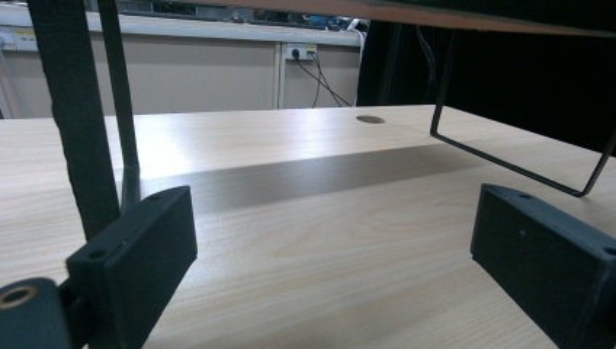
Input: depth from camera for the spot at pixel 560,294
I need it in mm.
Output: around 74 mm
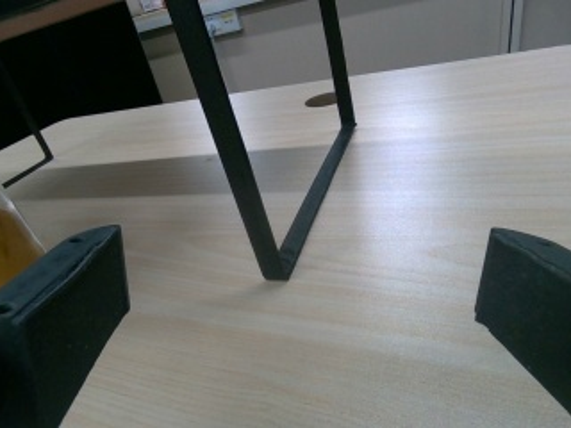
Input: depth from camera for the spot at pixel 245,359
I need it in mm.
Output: around 214 mm
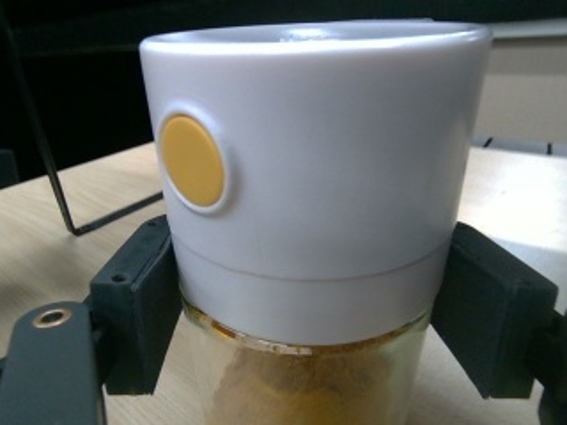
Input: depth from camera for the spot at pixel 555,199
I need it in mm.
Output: around 367 mm
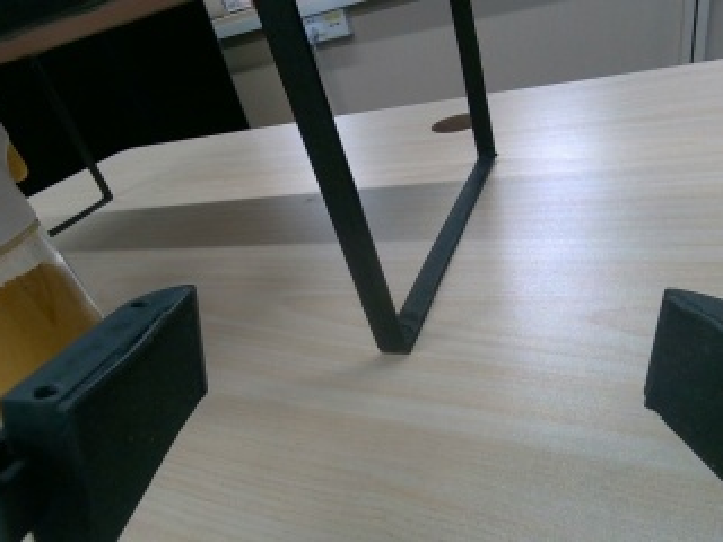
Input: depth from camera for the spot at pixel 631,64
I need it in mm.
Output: around 1165 mm
